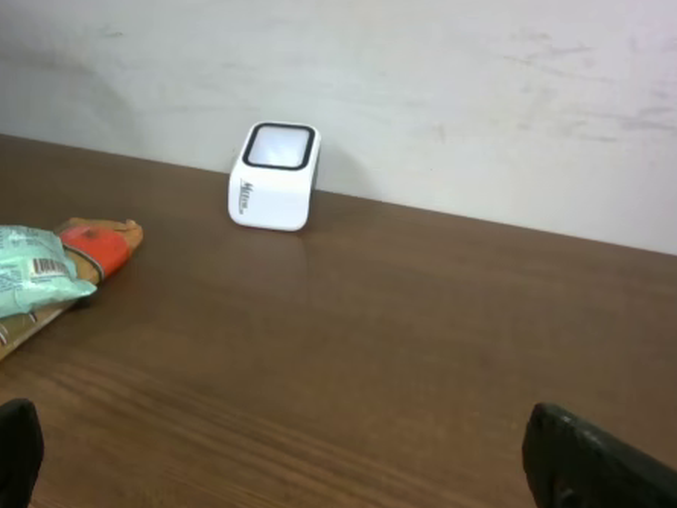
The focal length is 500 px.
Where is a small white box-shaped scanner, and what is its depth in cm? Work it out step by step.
Pixel: (273, 177)
Endpoints: (233, 168), (312, 181)
Size in pixels = sqrt((312 - 233)^2 + (181 - 168)^2) = 80 px
Real size: about 8.9 cm
Distance from the camera = focal length * real size / size in pixels = 500 * 8.9 / 80 = 55.6 cm
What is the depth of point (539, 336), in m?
0.404
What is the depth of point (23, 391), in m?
0.328
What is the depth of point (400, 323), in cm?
41.3
